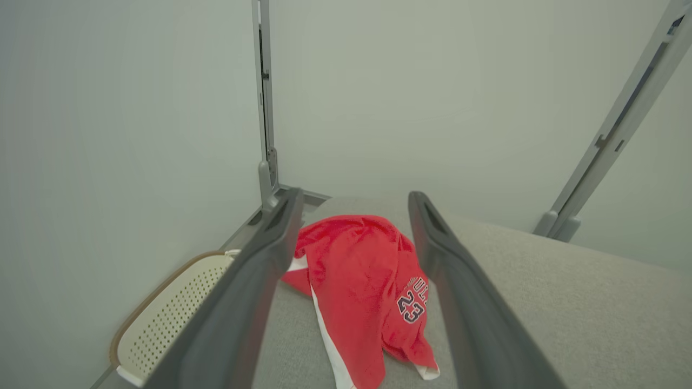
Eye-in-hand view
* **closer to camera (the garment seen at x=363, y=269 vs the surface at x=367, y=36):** garment seen at x=363, y=269
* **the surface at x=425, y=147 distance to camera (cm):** 82.5
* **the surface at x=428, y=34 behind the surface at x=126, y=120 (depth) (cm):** 27.6
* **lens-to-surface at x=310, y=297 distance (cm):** 35.3
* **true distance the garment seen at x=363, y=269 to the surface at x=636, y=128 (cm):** 83.1
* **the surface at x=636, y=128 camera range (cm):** 64.7
